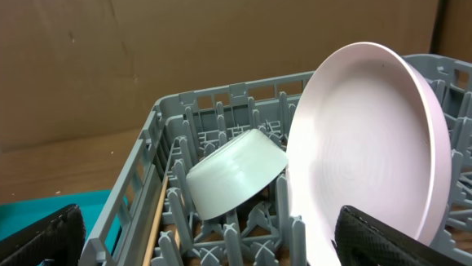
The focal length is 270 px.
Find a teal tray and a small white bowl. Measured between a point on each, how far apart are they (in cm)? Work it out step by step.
Teal tray: at (5, 218), depth ≈ 40.7 cm
Small white bowl: at (239, 169), depth ≈ 23.9 cm
Difference in the image plane ≈ 36.0 cm
Depth difference = 40.7 − 23.9 = 16.8 cm
Straight-line distance = √(difference in the image plane² + depth difference²) = √(36.0² + 16.8²) = 39.7 cm
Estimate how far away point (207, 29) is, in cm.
54.4
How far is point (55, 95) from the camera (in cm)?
59.7
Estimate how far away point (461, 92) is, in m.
0.390
